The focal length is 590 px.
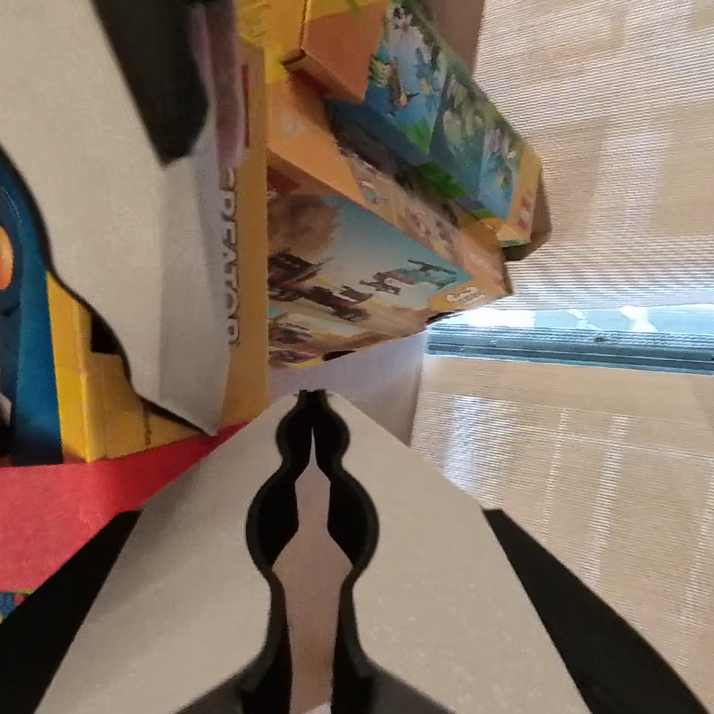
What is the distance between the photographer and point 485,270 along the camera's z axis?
1.354 feet

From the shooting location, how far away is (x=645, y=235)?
0.633m

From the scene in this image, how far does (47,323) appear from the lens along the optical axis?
0.365ft

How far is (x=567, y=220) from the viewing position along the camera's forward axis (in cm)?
68.1

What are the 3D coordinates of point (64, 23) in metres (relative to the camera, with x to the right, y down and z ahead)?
(-0.029, -0.032, 0.063)

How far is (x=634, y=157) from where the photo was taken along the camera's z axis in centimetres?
65.5

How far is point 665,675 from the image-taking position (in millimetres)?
67

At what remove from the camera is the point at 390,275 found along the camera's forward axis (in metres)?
0.367

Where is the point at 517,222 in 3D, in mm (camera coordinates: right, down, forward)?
(112, -88, 444)

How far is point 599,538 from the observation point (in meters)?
0.595

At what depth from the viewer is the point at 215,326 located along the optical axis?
0.319 ft
